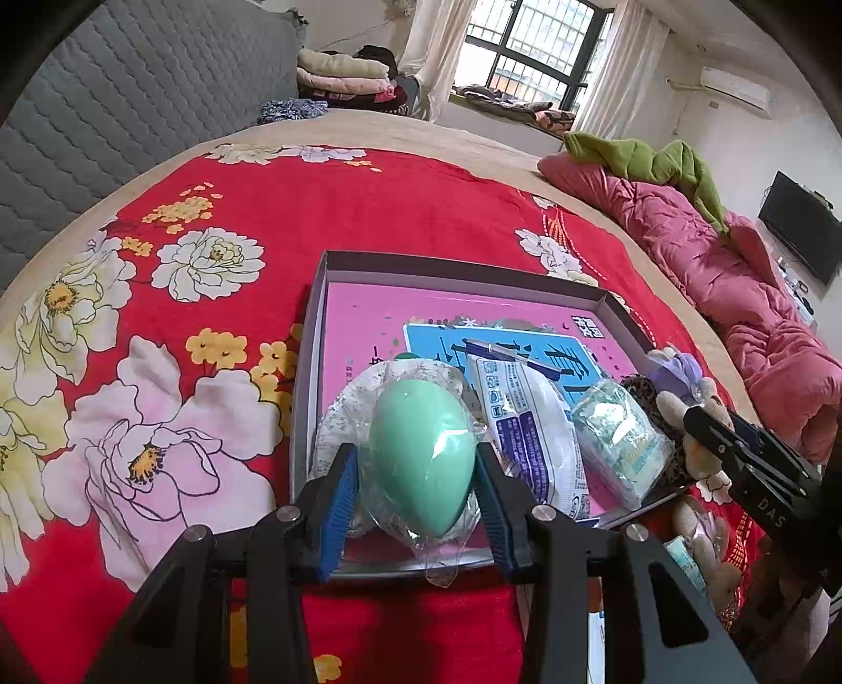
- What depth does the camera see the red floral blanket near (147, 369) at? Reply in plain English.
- Close to 14.9cm.
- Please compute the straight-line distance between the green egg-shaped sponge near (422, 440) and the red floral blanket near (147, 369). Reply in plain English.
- Somewhere around 17.7cm.
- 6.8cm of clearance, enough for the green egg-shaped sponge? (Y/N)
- Y
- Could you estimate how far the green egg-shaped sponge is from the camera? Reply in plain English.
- Roughly 10.2cm.
